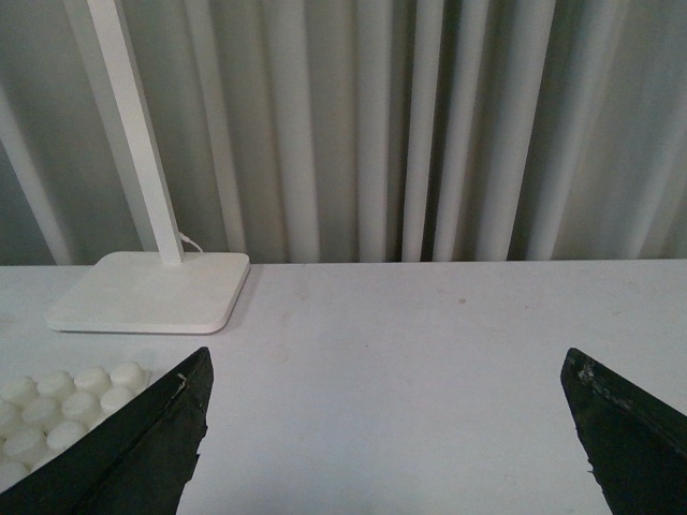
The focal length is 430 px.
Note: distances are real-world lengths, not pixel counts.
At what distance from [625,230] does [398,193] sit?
323 millimetres

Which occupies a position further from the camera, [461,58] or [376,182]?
[376,182]

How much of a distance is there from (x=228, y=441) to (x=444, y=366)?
21.2 centimetres

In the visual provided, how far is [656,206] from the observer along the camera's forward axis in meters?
0.560

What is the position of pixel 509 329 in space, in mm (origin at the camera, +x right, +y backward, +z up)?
(181, -468, -74)

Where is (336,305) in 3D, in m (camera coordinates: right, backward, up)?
(-0.009, -0.514, -0.051)

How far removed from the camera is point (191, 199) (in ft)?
2.021

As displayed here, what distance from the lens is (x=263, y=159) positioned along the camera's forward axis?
22.78 inches

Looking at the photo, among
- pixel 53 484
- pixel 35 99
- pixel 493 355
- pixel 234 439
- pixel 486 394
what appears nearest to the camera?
pixel 53 484

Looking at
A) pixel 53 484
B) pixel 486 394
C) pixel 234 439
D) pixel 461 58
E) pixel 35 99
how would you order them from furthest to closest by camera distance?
1. pixel 35 99
2. pixel 461 58
3. pixel 486 394
4. pixel 234 439
5. pixel 53 484

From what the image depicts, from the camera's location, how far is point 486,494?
306 millimetres

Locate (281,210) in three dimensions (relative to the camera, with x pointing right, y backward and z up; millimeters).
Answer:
(-90, -619, 75)

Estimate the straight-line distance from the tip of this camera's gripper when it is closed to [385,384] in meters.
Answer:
0.316

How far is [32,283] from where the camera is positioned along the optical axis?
0.564 meters

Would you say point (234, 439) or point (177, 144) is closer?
point (234, 439)

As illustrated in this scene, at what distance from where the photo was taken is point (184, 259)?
0.577 meters

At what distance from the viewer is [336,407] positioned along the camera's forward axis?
38.0 cm

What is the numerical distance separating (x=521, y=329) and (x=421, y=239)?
19.0 centimetres

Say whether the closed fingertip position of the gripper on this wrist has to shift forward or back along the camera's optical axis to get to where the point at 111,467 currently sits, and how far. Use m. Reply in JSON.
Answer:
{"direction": "back", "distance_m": 0.036}

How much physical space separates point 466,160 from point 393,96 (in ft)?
0.405

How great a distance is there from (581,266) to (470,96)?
28.1cm

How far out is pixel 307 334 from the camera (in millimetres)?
467

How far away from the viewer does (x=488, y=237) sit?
1.920 ft

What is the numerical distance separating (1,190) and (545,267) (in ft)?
2.541

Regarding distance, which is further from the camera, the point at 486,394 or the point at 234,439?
the point at 486,394

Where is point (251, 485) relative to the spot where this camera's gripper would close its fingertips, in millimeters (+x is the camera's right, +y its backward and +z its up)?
(-76, -215, -143)

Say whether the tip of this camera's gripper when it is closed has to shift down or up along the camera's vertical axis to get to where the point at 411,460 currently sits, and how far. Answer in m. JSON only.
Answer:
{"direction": "down", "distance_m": 0.132}
